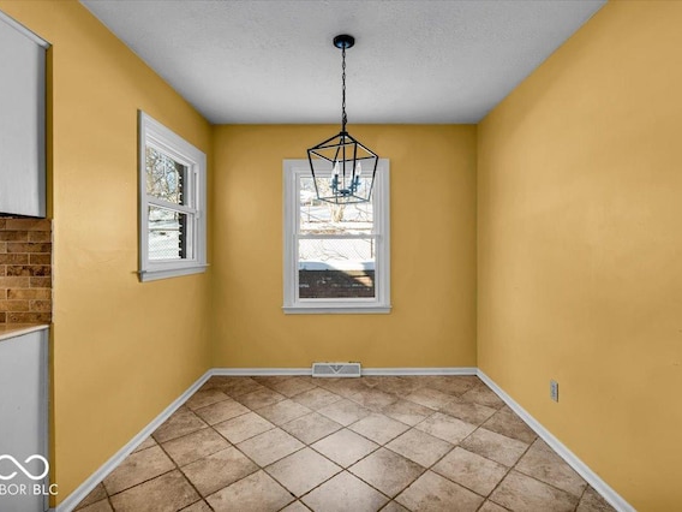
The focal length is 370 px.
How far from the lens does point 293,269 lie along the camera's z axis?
3.89m

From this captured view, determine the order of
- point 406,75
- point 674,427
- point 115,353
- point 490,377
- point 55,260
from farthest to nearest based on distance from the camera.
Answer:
point 490,377, point 406,75, point 115,353, point 55,260, point 674,427

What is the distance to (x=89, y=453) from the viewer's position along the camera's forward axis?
2040 millimetres

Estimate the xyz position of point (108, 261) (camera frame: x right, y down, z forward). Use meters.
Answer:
(-1.40, 0.03, 2.23)

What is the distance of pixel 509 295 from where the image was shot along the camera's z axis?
10.2 ft

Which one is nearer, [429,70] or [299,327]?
[429,70]

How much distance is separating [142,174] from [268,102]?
1.29 metres

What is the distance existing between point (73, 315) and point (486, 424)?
279 cm

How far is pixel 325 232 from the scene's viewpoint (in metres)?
3.93

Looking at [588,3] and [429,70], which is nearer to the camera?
[588,3]

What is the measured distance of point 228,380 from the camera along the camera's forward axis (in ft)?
12.2

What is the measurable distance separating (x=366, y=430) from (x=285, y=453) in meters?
0.62

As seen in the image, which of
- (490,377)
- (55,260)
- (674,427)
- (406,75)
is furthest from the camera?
(490,377)

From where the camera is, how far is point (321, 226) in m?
3.93

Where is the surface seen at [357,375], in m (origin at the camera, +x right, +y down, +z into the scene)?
(0.17, 1.23, 3.77)

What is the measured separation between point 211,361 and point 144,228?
1.84m

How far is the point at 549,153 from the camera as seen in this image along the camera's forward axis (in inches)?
97.6

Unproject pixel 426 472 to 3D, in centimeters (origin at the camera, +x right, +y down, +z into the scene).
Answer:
(51, 128, 216)

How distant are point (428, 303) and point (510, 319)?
0.93 meters

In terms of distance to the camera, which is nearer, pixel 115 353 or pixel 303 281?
pixel 115 353

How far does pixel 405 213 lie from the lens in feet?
12.6

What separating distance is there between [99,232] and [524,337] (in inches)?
119

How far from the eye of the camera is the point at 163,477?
2137 mm
